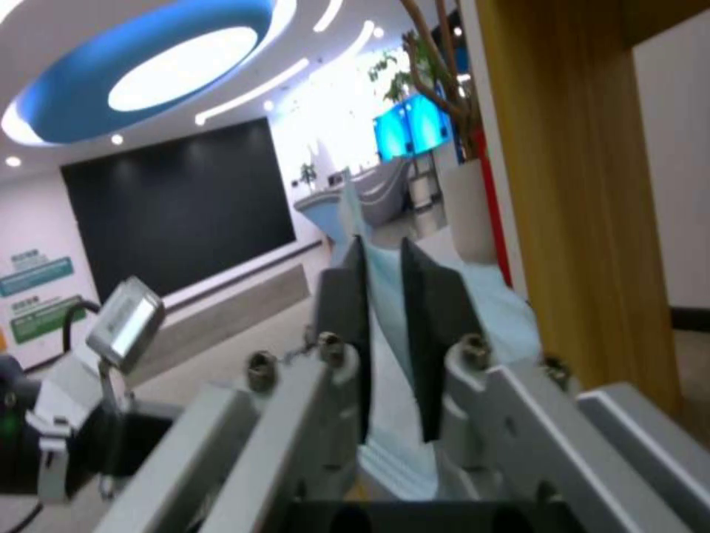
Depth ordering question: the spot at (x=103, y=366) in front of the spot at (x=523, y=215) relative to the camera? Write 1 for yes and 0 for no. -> 1
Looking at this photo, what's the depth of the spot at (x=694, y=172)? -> 81.1 centimetres
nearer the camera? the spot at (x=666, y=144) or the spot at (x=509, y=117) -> The spot at (x=509, y=117)
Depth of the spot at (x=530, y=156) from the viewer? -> 49.4 centimetres
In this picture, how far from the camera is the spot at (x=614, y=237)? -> 59.6 centimetres
